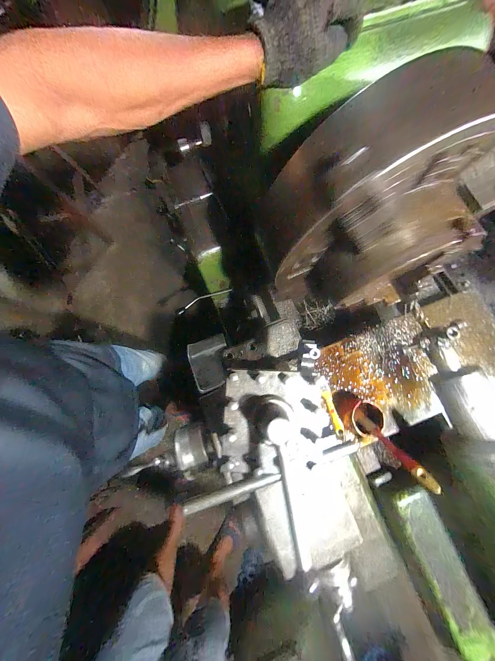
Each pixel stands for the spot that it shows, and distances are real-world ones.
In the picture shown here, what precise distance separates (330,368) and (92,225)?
63.49 inches

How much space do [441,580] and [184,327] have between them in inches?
55.96

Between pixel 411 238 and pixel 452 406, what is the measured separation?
10.15 inches

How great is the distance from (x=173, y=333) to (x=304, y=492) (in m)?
1.288

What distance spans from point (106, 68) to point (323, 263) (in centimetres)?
35.3

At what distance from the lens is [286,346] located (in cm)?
54.9

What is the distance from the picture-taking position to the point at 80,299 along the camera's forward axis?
1.375m

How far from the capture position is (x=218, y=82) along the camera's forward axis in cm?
26.6

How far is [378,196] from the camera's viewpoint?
27.7 centimetres

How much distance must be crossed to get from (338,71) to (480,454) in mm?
561

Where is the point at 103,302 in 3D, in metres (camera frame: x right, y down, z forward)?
(-0.922, -0.175, 1.430)

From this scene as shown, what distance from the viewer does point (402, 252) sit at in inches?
11.74

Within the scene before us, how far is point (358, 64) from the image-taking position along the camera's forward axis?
322mm

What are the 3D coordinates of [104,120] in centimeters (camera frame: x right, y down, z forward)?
(-15.2, -22.2, 23.5)

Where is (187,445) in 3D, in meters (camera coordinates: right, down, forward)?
(-0.128, 0.245, 0.478)

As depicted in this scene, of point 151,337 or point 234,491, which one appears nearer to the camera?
point 234,491

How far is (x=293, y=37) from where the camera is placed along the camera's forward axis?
25.6cm

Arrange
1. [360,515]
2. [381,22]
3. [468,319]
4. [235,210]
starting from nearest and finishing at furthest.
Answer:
[381,22]
[360,515]
[468,319]
[235,210]

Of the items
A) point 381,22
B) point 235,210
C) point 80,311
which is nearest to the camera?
point 381,22

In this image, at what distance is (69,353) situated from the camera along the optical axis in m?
0.495

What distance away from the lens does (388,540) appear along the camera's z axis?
1.553 feet

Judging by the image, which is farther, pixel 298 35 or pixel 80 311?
pixel 80 311

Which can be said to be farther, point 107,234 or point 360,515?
point 107,234
